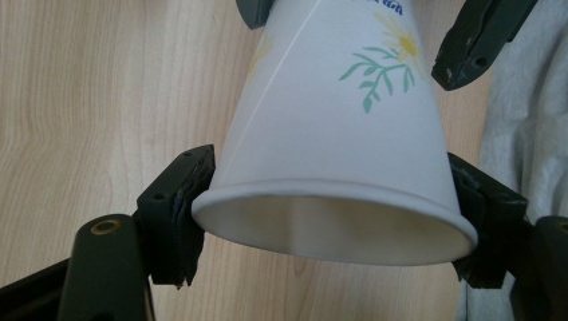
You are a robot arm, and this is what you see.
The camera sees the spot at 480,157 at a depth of 21.9 cm.
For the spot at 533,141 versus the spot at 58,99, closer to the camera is the spot at 58,99.
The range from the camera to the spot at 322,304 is 20.0 cm.
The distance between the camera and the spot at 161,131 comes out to 18.5 cm.
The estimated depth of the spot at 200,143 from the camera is 18.9 cm.
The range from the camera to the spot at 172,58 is 18.5 cm.
